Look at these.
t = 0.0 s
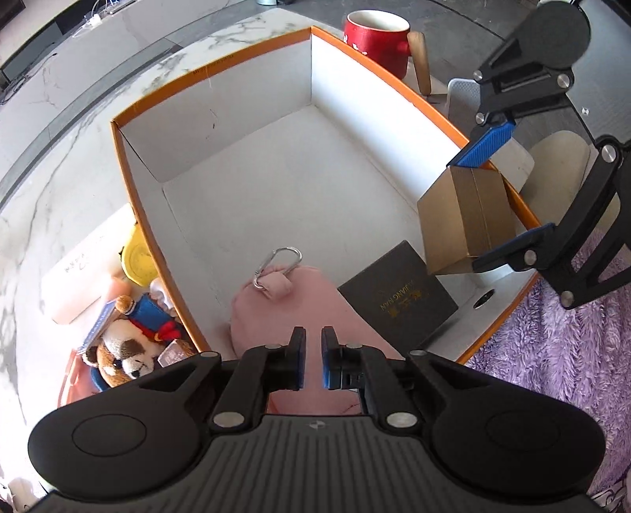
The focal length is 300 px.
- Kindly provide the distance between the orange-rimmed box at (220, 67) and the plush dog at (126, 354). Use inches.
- 9.7 in.
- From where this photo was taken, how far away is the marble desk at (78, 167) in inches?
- 12.0 in.
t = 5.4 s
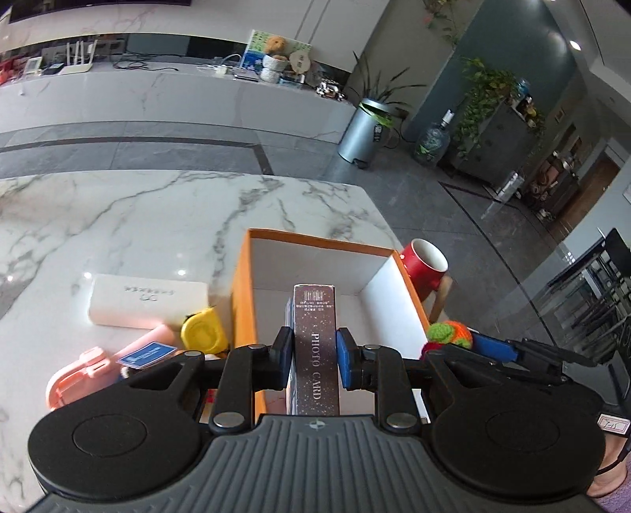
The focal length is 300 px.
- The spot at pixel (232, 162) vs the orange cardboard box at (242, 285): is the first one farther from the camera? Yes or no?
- Yes.
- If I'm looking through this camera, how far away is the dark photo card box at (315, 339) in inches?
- 5.2 in.
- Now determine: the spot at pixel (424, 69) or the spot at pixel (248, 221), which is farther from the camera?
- The spot at pixel (424, 69).
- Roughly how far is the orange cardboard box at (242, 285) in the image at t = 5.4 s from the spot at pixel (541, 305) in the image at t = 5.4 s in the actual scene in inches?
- 90.6 in.
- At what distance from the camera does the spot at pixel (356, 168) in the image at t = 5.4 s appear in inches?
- 69.9 in.
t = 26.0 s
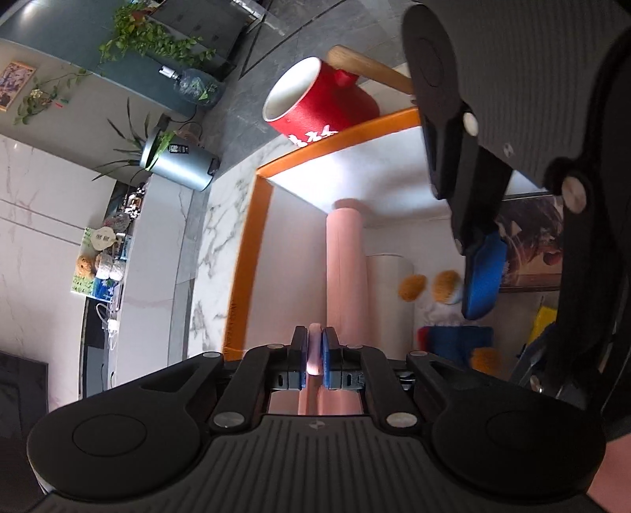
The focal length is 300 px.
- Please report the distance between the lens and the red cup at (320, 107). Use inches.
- 8.7 in.
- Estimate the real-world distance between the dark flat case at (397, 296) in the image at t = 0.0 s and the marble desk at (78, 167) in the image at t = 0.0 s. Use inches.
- 17.3 in.
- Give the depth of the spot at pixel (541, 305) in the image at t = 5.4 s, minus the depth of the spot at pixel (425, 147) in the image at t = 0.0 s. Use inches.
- 59.9 in.
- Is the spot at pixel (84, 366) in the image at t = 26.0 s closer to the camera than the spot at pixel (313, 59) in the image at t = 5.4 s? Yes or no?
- Yes.
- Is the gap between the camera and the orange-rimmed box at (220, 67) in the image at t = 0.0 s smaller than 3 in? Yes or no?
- No.
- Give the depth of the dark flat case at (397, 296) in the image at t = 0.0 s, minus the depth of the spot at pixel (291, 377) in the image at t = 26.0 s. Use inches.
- 4.8 in.
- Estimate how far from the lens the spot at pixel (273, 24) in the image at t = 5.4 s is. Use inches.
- 51.5 in.
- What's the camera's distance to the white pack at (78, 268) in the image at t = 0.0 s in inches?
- 8.9 in.
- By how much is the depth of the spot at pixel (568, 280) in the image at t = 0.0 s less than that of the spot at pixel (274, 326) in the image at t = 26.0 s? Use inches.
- 3.7 in.
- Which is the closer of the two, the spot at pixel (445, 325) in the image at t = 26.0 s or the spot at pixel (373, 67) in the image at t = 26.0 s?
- The spot at pixel (445, 325) in the image at t = 26.0 s.
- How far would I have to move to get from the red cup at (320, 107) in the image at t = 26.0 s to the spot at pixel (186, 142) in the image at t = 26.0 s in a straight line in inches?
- 59.0 in.
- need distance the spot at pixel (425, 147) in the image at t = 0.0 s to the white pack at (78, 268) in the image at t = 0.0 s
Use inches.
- 13.2 in.
